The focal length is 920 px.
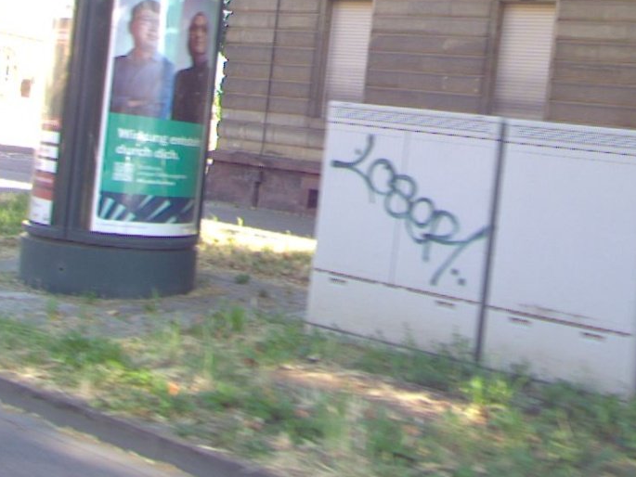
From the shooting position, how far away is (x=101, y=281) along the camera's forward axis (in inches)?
312

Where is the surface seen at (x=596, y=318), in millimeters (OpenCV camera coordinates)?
(1733, 485, 5585)

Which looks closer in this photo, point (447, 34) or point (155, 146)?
point (155, 146)

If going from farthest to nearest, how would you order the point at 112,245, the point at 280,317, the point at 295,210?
the point at 295,210 > the point at 112,245 > the point at 280,317

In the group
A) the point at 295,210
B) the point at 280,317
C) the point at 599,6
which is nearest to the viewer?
the point at 280,317

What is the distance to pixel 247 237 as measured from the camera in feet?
39.8

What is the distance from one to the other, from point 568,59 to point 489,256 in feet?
27.7

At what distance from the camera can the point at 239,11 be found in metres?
17.5

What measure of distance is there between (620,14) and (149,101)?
812cm

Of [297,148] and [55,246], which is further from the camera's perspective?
[297,148]

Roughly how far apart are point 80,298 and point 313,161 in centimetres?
903

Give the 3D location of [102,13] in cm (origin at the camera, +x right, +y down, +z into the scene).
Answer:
(-178, -181, 781)

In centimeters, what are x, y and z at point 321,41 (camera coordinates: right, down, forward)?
(8, -345, 1653)

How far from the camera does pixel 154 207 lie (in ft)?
26.5

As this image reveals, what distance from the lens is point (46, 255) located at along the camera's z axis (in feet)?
26.1

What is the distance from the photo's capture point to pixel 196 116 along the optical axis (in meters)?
8.29

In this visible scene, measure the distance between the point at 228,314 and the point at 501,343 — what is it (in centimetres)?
222

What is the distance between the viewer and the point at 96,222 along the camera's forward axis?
7941mm

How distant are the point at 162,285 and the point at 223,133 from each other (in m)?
9.87

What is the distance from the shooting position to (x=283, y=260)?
35.3ft

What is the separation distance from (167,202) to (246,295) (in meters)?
1.22

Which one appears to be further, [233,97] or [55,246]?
[233,97]

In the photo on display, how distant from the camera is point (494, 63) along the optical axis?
14.5m
